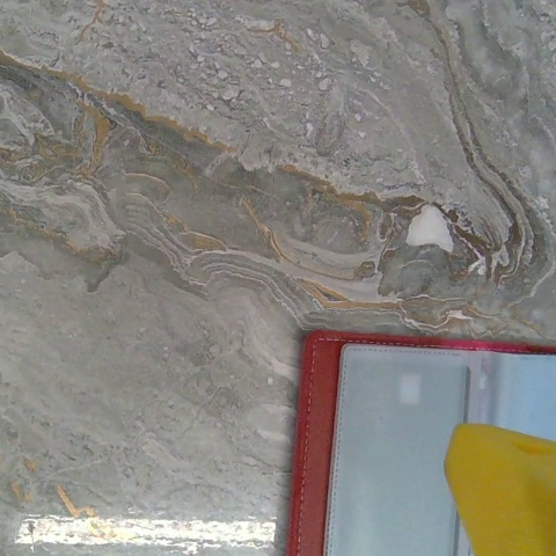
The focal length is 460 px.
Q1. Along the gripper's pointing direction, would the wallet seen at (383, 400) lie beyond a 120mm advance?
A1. no

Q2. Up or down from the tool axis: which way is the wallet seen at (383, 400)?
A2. down

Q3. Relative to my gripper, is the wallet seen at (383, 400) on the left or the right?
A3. right

